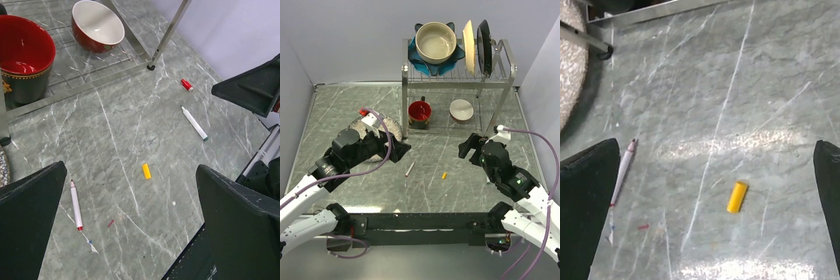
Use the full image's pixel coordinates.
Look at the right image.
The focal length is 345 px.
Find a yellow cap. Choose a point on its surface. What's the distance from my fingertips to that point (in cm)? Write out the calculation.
Where the fingertips would meet: pixel (714, 150), depth ≈ 14.9 cm
Yellow cap: pixel (738, 198), depth ≈ 34.5 cm
Ahead = object depth − fingertip depth = 34.5 − 14.9 = 19.6 cm
Right of the fingertips ≈ 1.7 cm
Down from the fingertips ≈ 7.3 cm
Total distance = √(ahead² + right² + down²) = √(19.6² + 1.7² + 7.3²) = 21.0 cm
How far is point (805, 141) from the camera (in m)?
0.336
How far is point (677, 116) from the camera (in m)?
0.402
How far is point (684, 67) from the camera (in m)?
0.410
